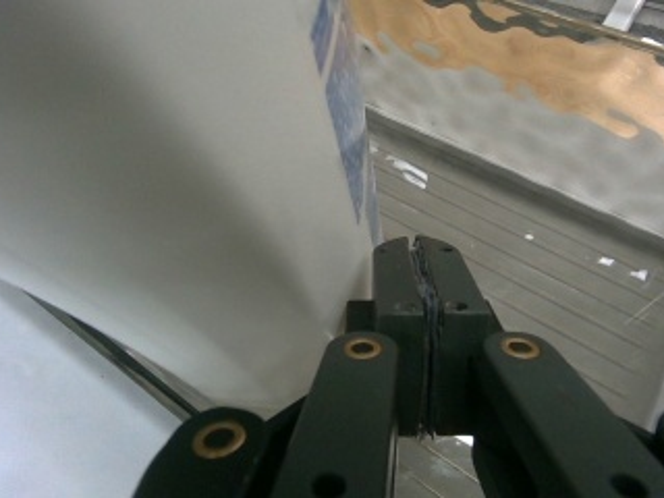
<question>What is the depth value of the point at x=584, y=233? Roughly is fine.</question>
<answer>18cm</answer>
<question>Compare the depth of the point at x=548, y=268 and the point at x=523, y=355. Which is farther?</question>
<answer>the point at x=548, y=268</answer>
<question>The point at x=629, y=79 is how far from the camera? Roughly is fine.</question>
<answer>14cm</answer>
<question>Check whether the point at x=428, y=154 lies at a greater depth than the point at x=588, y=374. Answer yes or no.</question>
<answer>yes</answer>
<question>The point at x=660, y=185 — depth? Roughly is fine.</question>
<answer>16cm</answer>
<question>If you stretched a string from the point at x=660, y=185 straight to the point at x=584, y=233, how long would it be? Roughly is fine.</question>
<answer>3cm</answer>
